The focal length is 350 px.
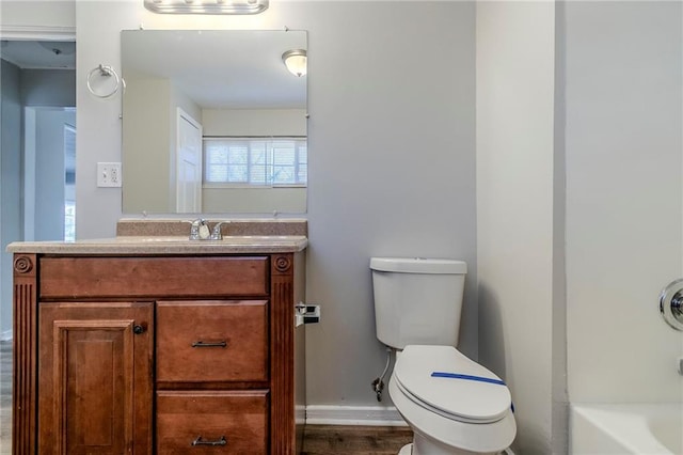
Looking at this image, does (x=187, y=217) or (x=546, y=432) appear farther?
(x=187, y=217)

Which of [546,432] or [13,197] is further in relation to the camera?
[13,197]

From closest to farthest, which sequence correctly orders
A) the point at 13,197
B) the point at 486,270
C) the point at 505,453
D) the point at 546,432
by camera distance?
the point at 546,432
the point at 505,453
the point at 486,270
the point at 13,197

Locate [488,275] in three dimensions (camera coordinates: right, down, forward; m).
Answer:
(0.62, 0.20, 1.47)

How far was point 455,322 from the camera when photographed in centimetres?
138

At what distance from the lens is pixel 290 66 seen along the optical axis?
1569 millimetres

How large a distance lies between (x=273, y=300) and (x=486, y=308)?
0.94m

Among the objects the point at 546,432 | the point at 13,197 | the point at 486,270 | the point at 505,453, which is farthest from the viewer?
the point at 13,197

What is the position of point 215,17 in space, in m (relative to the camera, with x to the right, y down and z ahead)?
(-0.57, -0.95, 1.57)

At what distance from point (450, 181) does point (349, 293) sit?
2.24 feet

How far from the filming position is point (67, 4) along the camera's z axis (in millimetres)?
1636

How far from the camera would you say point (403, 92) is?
5.13ft

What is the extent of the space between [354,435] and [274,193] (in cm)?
110

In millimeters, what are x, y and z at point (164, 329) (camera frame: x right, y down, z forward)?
(-529, 305, 1036)

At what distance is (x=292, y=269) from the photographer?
3.48 ft

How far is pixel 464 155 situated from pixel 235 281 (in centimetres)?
113

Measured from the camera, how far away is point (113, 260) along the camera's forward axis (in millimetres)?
1039

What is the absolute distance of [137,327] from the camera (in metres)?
1.03

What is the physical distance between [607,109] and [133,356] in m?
1.58

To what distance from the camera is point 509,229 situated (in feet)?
4.15

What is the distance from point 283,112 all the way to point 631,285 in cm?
143

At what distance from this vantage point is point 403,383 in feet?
3.23

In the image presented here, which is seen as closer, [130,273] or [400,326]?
[130,273]
